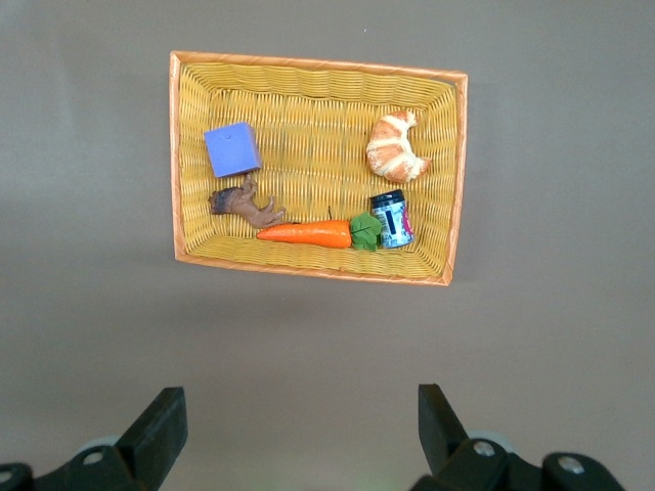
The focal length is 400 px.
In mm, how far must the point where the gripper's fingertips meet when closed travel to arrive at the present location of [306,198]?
465

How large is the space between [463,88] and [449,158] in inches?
3.58

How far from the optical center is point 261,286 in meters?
0.63

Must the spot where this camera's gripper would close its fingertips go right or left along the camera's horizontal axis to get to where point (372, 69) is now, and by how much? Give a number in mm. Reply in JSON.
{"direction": "right", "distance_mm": 66}

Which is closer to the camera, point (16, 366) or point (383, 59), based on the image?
point (383, 59)

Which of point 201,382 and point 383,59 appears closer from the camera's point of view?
point 383,59

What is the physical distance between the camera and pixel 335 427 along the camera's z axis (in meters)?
0.66

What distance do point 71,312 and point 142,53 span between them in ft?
1.41

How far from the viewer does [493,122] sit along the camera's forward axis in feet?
1.91

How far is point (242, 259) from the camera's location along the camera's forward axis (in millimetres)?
571

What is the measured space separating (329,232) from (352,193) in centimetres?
7.3

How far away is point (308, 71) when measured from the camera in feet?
1.73

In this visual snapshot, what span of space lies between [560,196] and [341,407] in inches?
18.81

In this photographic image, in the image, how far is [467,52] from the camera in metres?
0.57

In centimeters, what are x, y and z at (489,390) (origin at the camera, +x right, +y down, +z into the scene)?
(26.1, 23.4, 64.2)

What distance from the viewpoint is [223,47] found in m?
0.58

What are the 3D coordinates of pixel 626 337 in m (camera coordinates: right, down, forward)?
(0.470, 0.143, 0.621)

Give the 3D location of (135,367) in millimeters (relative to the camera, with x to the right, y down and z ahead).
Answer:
(-325, 202, 659)

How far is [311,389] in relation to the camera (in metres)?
0.65

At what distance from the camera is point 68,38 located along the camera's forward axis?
1.937ft

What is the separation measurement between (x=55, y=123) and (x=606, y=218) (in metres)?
0.86

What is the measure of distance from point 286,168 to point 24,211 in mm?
429

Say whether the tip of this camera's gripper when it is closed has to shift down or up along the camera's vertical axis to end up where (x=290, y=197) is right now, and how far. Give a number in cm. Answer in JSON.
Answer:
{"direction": "up", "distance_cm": 13.5}

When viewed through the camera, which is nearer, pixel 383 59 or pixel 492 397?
pixel 383 59

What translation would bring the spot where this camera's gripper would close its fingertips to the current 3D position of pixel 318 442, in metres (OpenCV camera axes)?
(-0.008, 0.269, 0.499)
